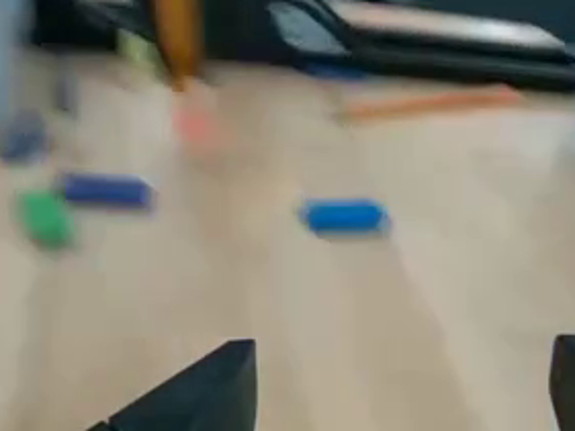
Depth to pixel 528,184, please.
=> 47.4 cm
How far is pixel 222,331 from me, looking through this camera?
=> 31.6 cm
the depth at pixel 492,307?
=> 35.8 cm
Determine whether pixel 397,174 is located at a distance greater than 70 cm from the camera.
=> No
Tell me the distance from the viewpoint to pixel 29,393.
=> 27.2 cm
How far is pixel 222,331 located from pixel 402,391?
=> 8.9 cm
